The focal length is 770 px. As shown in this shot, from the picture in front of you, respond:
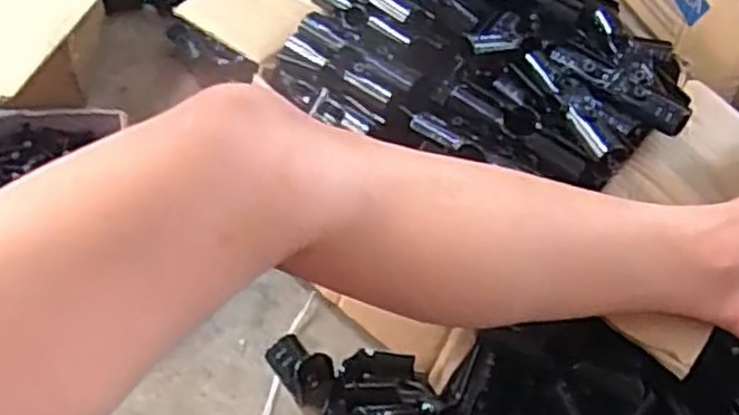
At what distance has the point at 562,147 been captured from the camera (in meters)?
0.601

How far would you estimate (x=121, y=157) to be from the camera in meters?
0.476

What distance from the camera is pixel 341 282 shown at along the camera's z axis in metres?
0.532

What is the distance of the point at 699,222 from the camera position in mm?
544

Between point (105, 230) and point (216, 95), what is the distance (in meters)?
0.103

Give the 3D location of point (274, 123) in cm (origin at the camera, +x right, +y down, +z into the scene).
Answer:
(-5.8, -5.3, 48.4)

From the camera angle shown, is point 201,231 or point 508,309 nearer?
point 201,231

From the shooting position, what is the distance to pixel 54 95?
817 millimetres

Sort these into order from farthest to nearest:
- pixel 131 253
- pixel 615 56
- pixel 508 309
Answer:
pixel 615 56, pixel 508 309, pixel 131 253

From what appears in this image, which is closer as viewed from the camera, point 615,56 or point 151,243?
point 151,243

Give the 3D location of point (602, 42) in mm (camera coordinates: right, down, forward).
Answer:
(215, -151, 674)

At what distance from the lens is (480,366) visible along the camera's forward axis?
622mm

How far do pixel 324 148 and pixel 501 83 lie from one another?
0.733ft

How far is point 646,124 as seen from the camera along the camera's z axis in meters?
0.631

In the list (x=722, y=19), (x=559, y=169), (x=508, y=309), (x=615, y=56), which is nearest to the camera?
(x=508, y=309)

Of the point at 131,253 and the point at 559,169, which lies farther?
the point at 559,169

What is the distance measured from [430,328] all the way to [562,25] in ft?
0.988

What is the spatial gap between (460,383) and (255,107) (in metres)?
0.291

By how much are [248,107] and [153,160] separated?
6.3cm

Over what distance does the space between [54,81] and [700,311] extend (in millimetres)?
649

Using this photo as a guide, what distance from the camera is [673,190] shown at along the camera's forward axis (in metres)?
0.639

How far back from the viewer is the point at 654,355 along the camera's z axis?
56.4 centimetres

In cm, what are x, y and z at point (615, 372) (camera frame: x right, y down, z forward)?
(18.3, 12.1, 56.6)
